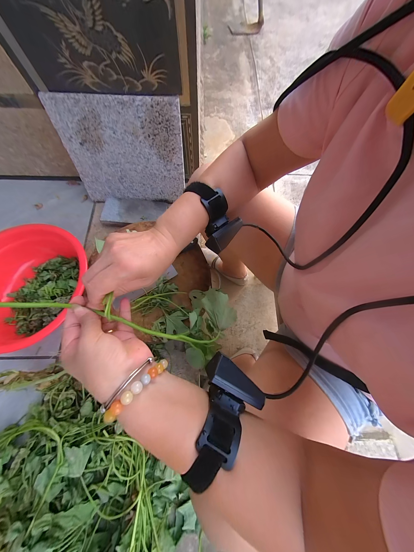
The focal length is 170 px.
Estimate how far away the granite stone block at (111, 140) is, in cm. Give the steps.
Endpoints: (40, 99), (178, 100)
Real size ≈ 38.9 cm
Size in pixels = √((178 − 40)² + (100 − 99)²) = 138 px
Depth = focal length × real size / size in pixels = 170 × 38.9 / 138 = 47.9 cm
